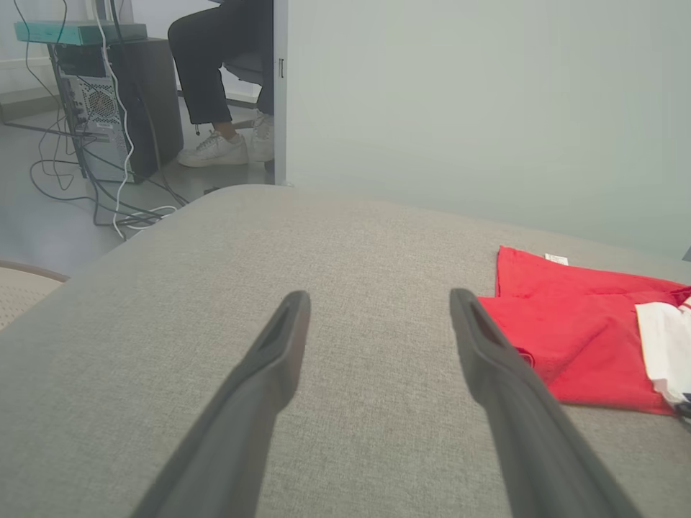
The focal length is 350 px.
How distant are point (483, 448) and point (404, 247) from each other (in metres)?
0.23

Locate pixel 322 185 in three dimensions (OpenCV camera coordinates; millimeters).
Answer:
(-55, -179, 894)

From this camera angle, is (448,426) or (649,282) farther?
(649,282)

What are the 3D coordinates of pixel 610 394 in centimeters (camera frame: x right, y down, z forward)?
(18.6, 9.6, 22.5)

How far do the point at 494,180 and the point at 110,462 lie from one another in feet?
2.61

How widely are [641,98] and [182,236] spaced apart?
32.66 inches

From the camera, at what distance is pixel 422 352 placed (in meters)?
0.26

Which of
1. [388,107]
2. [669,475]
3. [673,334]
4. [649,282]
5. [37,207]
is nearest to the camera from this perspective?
[669,475]

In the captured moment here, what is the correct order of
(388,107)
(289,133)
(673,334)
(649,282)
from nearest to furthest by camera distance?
1. (673,334)
2. (649,282)
3. (388,107)
4. (289,133)

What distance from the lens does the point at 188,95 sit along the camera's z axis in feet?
5.01

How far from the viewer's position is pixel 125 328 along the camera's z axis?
27.6cm

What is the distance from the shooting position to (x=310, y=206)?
19.17 inches

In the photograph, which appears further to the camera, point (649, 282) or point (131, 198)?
point (131, 198)

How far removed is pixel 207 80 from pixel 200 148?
32.5 cm

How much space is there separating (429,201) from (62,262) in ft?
3.27

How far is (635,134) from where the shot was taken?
65.6cm

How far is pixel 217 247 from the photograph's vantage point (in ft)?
1.24

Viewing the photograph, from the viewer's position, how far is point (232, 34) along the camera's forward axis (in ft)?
4.81

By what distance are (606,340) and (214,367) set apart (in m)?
0.29

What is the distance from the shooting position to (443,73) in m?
0.70

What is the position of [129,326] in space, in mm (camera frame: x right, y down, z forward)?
(-160, 51, 278)

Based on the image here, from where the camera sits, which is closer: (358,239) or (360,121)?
(358,239)

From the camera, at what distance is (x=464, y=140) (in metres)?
0.75
